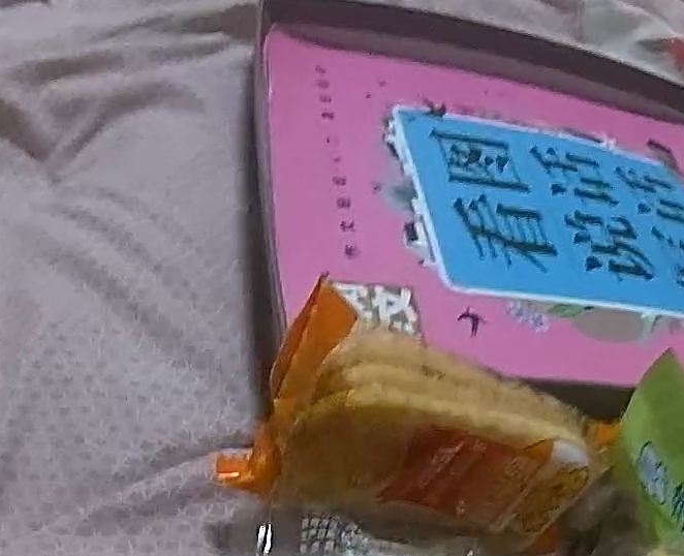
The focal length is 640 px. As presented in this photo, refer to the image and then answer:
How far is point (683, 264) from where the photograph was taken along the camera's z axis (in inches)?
10.46

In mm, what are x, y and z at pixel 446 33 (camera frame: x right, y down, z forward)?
(56, -134, 324)

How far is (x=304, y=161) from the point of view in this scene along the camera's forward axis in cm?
24.7

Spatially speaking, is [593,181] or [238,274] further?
[593,181]

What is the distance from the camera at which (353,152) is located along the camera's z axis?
0.26 metres

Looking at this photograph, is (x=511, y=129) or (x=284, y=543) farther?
(x=511, y=129)

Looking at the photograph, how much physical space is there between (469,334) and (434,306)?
15 mm

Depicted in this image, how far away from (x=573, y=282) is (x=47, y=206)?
19.8 cm

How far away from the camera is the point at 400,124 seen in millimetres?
283

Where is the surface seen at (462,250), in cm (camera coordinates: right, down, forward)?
(4.4, -1.1, 23.3)

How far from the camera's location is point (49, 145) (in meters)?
0.24

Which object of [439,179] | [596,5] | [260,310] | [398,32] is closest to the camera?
[260,310]

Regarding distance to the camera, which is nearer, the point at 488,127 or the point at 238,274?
the point at 238,274

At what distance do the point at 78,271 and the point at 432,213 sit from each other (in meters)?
0.13

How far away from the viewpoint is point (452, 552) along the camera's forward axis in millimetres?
136

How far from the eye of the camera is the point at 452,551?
13.6 centimetres

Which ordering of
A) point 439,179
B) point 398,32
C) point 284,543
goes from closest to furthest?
point 284,543, point 439,179, point 398,32

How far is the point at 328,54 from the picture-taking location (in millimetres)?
310

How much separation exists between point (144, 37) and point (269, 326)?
18.1 cm

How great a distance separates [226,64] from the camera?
0.954ft

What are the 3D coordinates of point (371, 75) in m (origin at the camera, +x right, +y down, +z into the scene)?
(0.015, -0.101, 0.306)

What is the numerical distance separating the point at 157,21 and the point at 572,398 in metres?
0.26

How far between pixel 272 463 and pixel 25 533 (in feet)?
0.21
